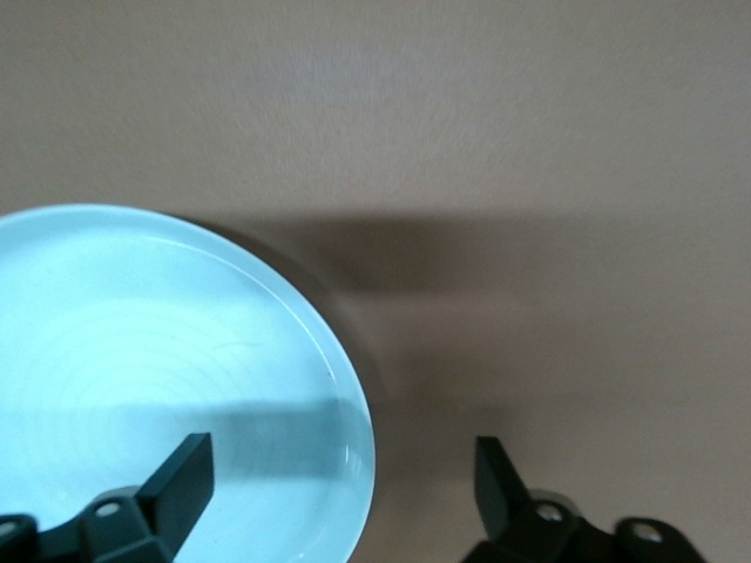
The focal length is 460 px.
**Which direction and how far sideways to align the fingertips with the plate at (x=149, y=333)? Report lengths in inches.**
Left: 2.9 in.

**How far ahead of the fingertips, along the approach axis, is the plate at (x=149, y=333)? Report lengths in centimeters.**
About 0.8 cm.

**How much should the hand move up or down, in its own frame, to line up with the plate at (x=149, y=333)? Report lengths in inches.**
Up: 1.6 in.

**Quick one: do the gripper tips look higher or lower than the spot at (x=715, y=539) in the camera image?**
Higher.

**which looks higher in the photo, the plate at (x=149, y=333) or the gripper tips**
The plate at (x=149, y=333).

